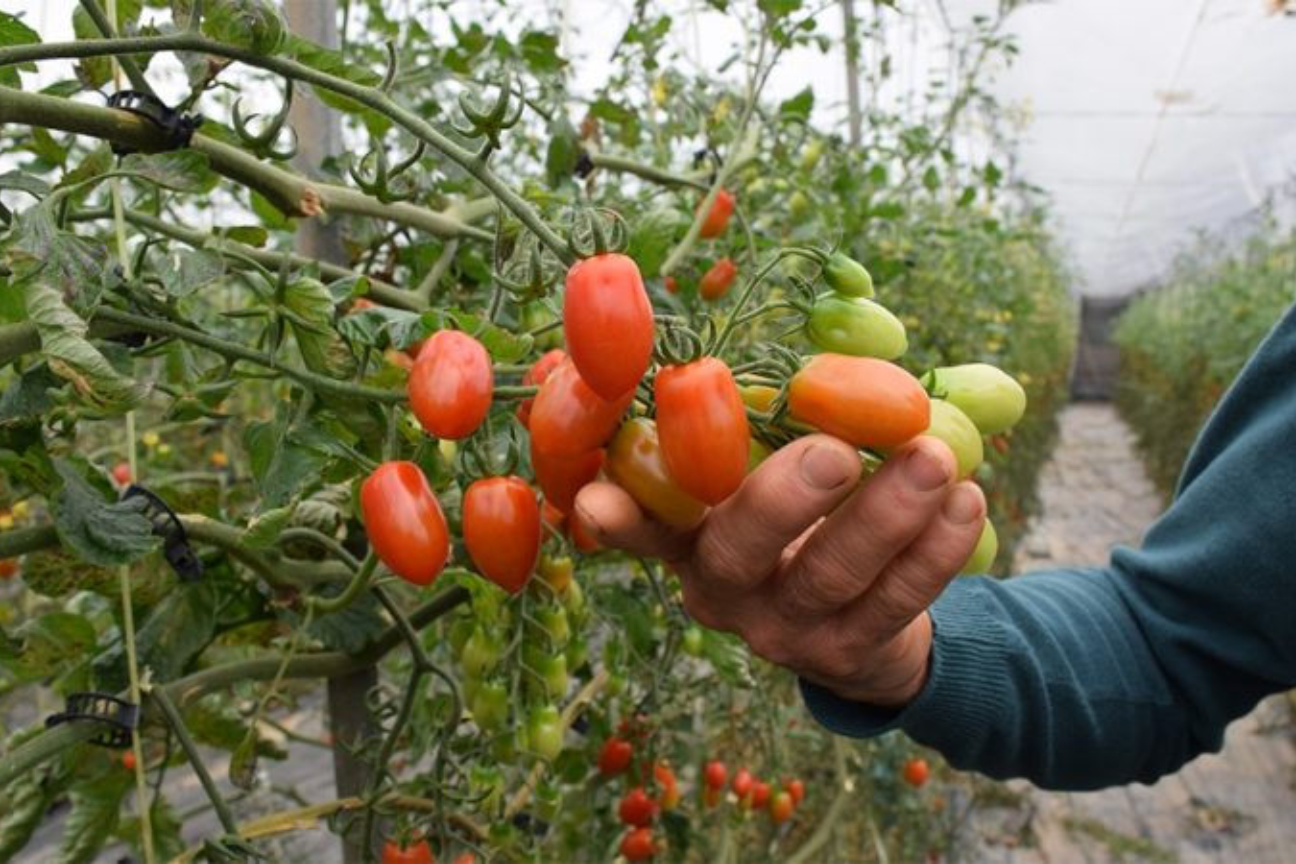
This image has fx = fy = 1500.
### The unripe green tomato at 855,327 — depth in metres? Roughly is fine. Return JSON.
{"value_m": 0.50}

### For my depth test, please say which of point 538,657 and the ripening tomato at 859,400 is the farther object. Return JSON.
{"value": "point 538,657"}

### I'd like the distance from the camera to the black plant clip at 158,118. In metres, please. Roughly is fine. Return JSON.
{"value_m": 0.52}

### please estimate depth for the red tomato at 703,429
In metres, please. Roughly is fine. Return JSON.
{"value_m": 0.46}

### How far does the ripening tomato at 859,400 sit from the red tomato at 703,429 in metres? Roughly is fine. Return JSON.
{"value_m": 0.05}

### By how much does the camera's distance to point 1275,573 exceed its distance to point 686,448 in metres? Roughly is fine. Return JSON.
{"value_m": 0.31}

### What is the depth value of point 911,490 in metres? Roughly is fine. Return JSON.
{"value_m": 0.49}

